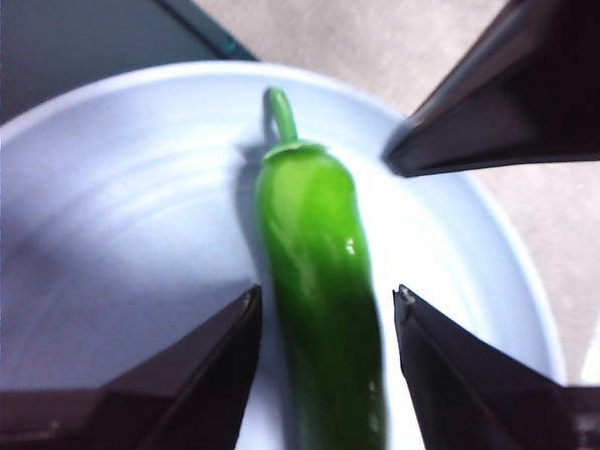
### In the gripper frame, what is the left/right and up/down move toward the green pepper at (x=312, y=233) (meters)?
0.005 metres left and 0.018 metres up

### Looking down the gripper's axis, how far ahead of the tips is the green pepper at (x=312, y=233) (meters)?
0.008 metres

